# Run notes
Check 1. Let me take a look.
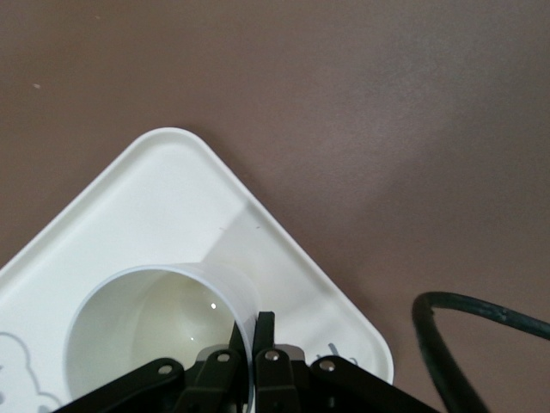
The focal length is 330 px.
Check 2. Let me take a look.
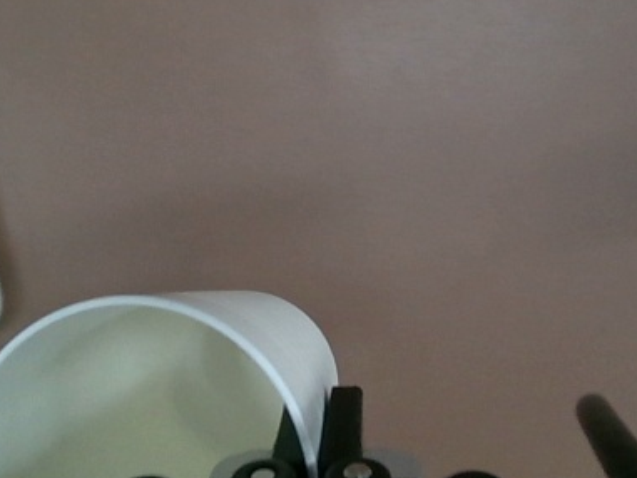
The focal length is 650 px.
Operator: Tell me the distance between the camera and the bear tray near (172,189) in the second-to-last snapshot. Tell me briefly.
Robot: Approximately 0.221m.
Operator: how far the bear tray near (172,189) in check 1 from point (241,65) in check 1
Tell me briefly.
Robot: Roughly 0.096m.
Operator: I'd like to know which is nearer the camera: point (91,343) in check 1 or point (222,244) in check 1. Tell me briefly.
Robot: Point (91,343) in check 1 is the nearer one.
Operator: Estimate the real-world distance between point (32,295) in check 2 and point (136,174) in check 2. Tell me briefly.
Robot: It's about 0.113m.
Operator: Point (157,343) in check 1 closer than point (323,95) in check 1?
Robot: Yes
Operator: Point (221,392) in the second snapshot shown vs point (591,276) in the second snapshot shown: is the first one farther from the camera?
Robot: No
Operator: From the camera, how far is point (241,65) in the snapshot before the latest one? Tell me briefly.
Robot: Its depth is about 0.224m.
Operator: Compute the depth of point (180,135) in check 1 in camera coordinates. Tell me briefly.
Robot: Roughly 0.214m.
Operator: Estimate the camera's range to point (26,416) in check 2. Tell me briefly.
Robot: I'd estimate 0.162m.
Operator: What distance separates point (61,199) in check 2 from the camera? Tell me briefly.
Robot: Point (61,199) in check 2 sits about 0.465m away.
